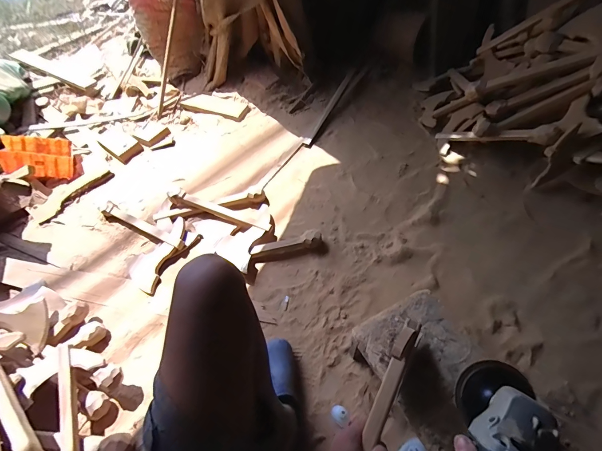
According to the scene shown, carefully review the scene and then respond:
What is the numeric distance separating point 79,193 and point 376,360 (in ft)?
3.773

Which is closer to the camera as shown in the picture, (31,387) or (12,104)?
(31,387)

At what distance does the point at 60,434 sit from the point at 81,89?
4.959ft

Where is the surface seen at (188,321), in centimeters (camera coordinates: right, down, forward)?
(-14.8, 12.7, 41.4)

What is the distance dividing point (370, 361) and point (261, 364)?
246 millimetres

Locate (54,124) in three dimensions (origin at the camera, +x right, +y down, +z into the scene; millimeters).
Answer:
(-1045, -427, 1334)

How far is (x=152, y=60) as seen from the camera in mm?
1574

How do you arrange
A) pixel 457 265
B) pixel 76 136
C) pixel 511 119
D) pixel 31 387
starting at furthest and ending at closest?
pixel 76 136
pixel 511 119
pixel 457 265
pixel 31 387

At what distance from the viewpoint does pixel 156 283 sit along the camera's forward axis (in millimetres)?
921

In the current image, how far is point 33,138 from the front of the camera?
1.198 meters

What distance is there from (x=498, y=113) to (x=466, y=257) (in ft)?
1.645

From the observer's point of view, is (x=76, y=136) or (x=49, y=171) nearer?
(x=49, y=171)

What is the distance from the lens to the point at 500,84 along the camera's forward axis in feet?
3.191

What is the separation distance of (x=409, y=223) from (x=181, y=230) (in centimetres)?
72.9

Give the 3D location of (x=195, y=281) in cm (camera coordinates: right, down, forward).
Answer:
(-14.2, 7.5, 42.0)

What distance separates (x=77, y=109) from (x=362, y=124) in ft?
4.133

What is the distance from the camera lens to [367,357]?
2.121 feet

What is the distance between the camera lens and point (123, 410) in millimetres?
762

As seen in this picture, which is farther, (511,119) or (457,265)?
(511,119)

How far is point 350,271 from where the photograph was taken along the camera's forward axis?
0.926 meters

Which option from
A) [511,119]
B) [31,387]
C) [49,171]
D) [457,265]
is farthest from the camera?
[49,171]

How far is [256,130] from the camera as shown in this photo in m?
1.273

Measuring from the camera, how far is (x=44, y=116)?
1370mm
